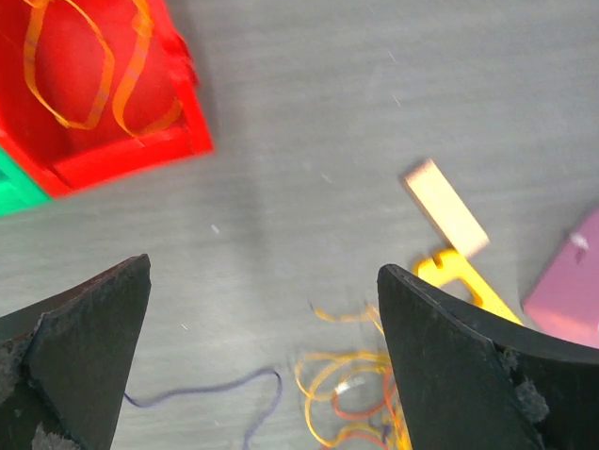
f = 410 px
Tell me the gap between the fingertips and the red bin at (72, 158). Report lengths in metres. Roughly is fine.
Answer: 0.19 metres
